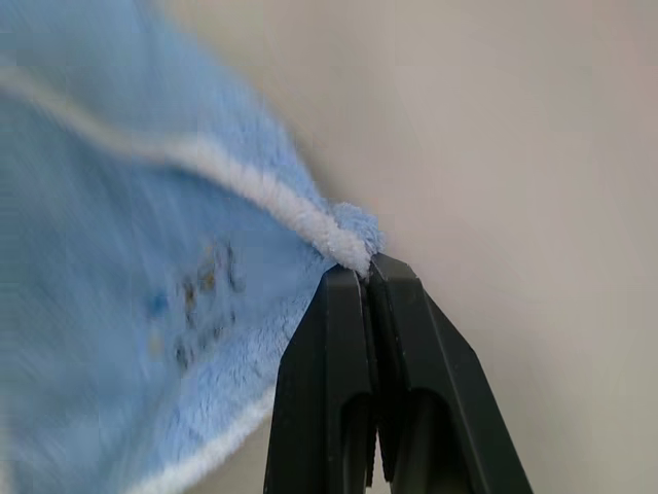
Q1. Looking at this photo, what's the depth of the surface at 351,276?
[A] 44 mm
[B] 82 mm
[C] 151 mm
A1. [B]

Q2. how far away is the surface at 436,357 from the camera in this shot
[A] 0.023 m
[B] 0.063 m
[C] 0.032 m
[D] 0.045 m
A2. [B]

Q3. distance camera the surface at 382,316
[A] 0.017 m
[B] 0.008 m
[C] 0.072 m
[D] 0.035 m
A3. [C]

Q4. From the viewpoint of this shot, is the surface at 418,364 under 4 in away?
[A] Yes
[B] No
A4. [A]

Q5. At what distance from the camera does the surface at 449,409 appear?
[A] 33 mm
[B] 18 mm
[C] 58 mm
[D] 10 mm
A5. [C]

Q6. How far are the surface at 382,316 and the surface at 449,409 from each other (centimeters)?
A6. 2.0 cm

